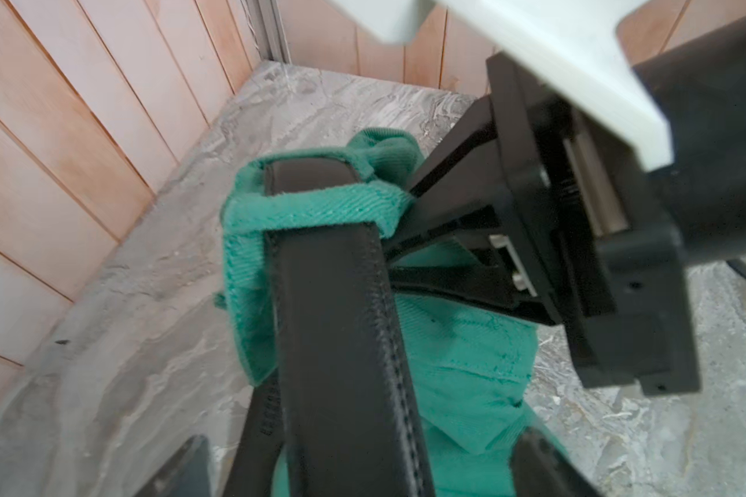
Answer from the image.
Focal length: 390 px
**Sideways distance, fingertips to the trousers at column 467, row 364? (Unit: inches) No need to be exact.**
It's 2 inches to the right.

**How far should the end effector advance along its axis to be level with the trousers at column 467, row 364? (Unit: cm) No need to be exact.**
It's 6 centimeters.

